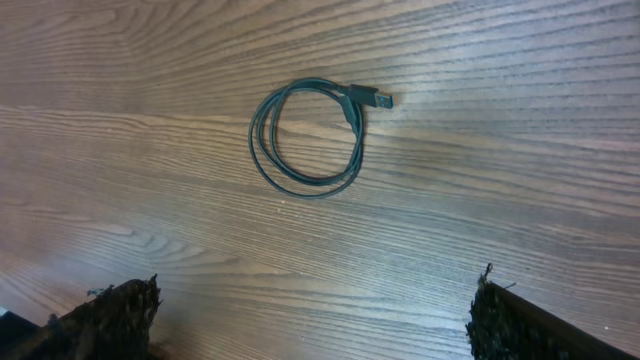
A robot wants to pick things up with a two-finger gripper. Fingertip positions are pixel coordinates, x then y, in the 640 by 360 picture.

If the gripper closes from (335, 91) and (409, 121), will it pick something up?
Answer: No

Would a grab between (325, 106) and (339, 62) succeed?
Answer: Yes

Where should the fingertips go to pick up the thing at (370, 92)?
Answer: [[320, 98], [325, 66]]

